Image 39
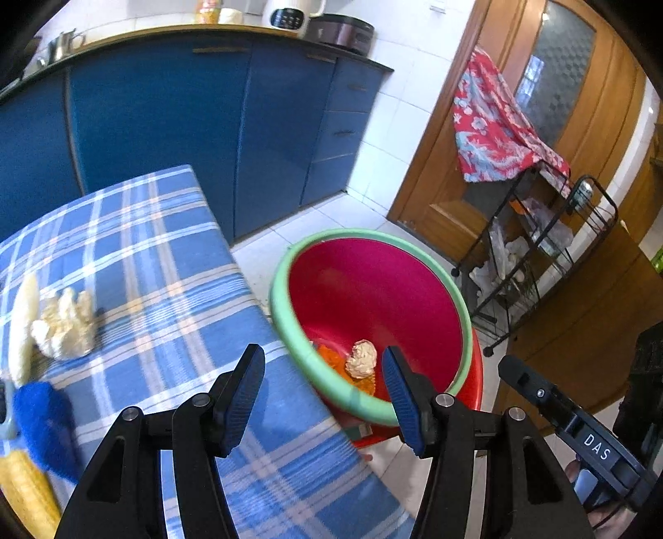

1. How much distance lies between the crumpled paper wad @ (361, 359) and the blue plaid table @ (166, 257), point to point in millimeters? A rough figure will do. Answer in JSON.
{"result_mm": 336}
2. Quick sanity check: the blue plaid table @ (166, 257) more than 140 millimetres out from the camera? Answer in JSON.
{"result": true}
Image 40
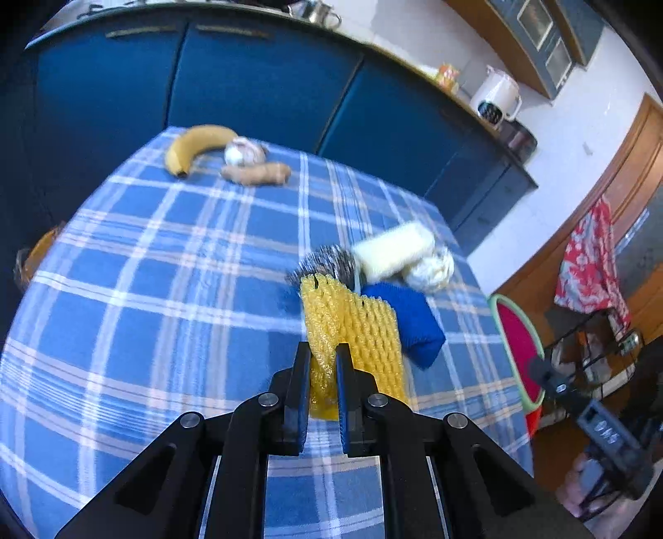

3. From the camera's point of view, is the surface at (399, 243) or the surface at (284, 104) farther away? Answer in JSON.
{"result": "surface at (284, 104)"}
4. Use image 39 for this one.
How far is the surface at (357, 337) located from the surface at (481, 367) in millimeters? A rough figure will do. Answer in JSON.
{"result_mm": 231}
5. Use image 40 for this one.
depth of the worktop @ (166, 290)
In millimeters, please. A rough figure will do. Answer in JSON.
{"result_mm": 167}
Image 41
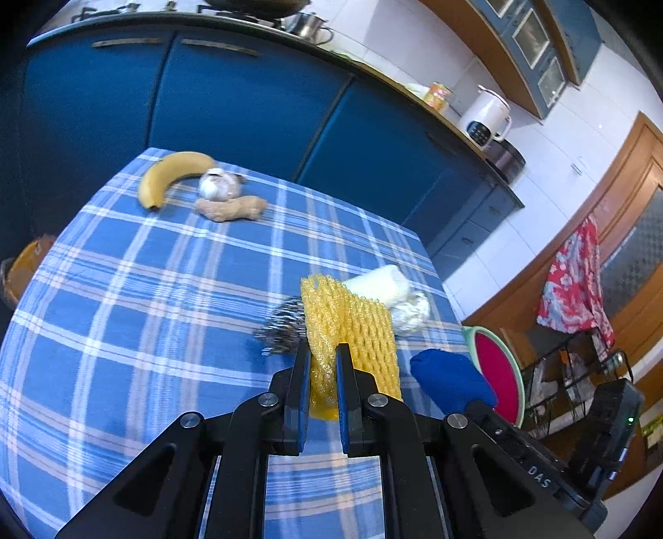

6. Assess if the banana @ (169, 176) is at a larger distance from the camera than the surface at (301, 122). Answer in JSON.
{"result": false}
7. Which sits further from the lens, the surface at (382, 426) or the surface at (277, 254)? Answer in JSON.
{"result": "surface at (277, 254)"}
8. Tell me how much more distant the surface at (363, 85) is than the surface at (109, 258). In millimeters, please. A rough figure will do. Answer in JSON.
{"result_mm": 265}
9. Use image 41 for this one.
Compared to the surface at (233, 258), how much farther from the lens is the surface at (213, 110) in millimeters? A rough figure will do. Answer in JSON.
{"result_mm": 138}
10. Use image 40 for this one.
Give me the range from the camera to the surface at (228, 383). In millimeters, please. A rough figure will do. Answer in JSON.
{"result_mm": 148}
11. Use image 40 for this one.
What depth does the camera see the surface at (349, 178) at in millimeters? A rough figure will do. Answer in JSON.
{"result_mm": 398}
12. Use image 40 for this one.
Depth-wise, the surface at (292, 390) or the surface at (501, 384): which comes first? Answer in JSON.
{"result": "surface at (292, 390)"}
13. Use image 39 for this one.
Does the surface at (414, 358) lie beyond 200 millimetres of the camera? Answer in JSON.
{"result": true}
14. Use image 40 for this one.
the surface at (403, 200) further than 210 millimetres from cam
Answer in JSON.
{"result": true}
